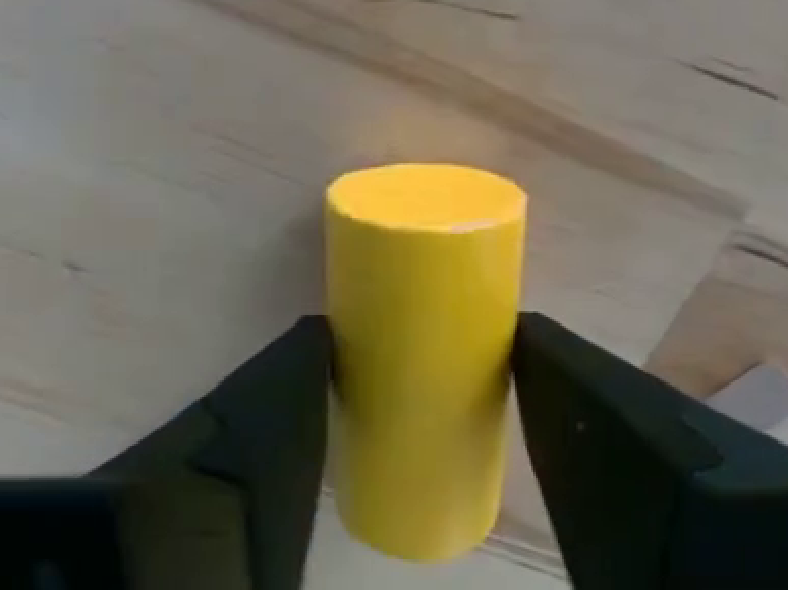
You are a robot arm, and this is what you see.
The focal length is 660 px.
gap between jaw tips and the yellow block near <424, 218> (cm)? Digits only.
2.6

